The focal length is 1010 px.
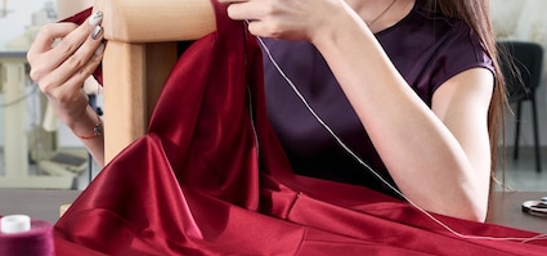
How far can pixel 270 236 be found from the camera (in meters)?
1.19

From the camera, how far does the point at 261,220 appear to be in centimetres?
122

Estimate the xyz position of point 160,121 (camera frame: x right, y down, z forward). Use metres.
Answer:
(-0.15, -0.01, 1.33)

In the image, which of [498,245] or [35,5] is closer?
[498,245]

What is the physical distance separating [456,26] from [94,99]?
6.86 feet

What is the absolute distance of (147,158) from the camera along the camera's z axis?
49.8 inches

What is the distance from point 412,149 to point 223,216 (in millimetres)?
296

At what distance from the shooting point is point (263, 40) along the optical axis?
1.84 metres

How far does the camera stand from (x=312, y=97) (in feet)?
5.60

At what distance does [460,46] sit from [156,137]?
625mm

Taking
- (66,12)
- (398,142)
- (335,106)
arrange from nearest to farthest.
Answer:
(398,142) < (335,106) < (66,12)

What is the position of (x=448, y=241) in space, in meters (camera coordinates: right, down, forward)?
(0.20, 0.13, 1.17)

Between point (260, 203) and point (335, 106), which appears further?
point (335, 106)

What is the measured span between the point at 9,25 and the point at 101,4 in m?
5.82

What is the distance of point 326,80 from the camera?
170 cm

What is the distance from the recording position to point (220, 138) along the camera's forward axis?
4.52 ft

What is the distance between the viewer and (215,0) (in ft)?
4.38

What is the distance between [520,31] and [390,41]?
4969mm

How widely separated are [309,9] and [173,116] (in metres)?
0.23

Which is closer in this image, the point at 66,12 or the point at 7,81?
the point at 66,12

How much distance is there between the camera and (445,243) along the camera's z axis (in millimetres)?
1169

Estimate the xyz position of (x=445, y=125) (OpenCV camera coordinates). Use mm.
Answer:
(265, -4, 1565)

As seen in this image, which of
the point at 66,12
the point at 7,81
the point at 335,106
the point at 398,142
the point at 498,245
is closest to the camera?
the point at 498,245
